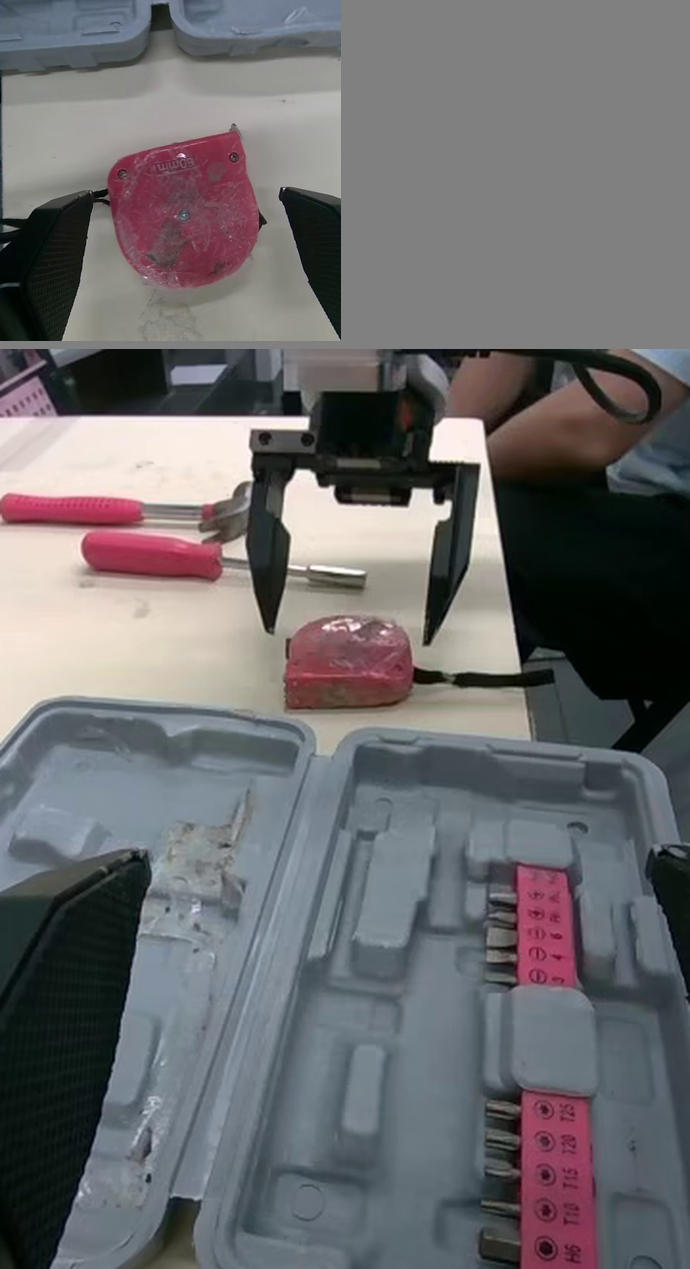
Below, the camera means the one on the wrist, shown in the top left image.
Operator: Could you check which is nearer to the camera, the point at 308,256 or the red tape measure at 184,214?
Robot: The point at 308,256 is the nearer one.
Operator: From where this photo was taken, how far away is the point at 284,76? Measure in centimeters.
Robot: Depth: 13.8 cm.
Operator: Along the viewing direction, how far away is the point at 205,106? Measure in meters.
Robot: Maybe 0.133 m.
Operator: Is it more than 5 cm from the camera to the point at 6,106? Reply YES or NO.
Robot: YES.
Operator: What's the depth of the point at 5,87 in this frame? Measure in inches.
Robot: Somewhere near 5.2 in.
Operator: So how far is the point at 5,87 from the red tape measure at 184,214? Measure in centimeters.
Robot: I'd say 10.4 cm.
